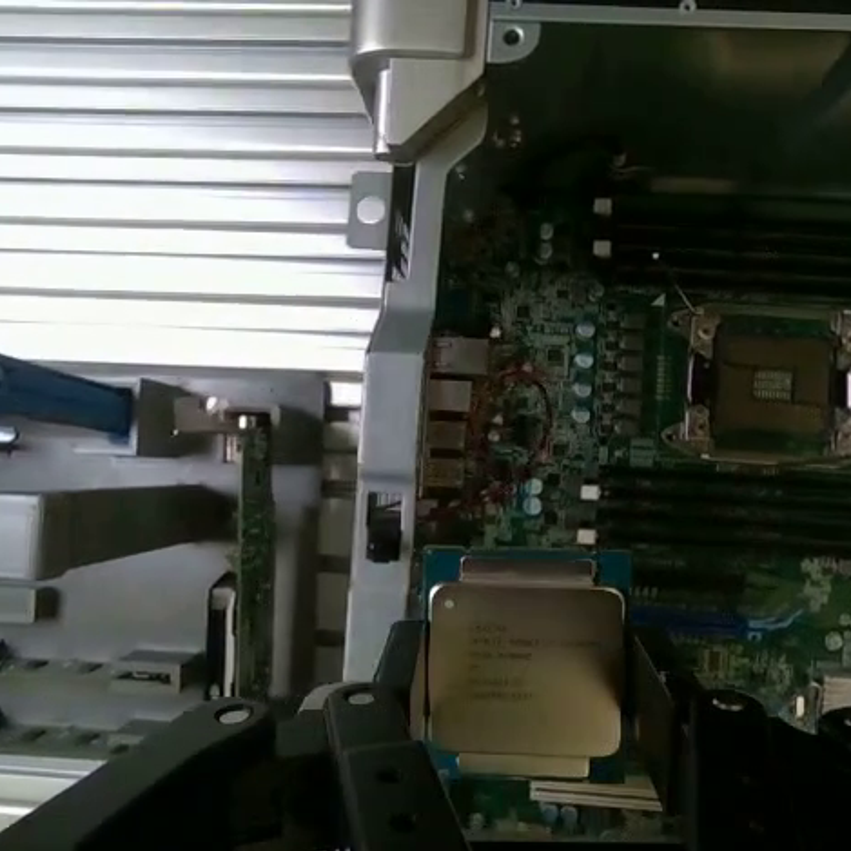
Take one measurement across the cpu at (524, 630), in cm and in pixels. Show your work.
Actual span ≈ 4.3 cm
Edges: (521, 773), (526, 550)
Span in the image = √((526 − 521)² + (773 − 550)²) = 223 px
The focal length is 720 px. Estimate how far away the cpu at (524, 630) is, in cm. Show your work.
Distance from the camera = focal length × actual span ÷ span in the image = 720 × 4.3 ÷ 223 = 13.9 cm
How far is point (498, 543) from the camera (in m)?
0.35
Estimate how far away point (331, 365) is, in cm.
37.6
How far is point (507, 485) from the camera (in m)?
0.35
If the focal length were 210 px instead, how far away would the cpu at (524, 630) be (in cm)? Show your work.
Distance from the camera = focal length × actual span ÷ span in the image = 210 × 4.3 ÷ 223 = 4.0 cm
